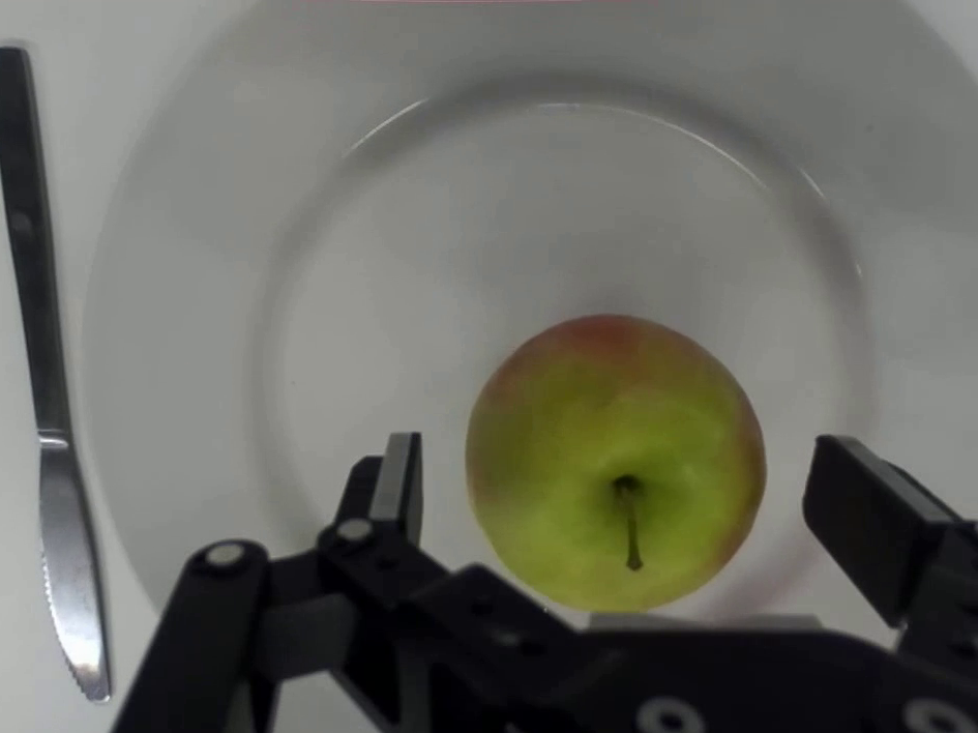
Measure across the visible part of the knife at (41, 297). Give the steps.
Actual size: about 20.4 cm
Edges: (14, 46), (86, 697)
Size in the image = sqrt((86 - 14)^2 + (697 - 46)^2) = 655 px
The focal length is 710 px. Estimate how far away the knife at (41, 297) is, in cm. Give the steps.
Depth = focal length * actual size / size in the image = 710 * 20.4 / 655 = 22.1 cm
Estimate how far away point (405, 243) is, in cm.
20.4
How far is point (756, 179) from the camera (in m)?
0.199
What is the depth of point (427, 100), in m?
0.195
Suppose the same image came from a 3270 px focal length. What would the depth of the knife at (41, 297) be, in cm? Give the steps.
Depth = focal length * actual size / size in the image = 3270 * 20.4 / 655 = 101.8 cm
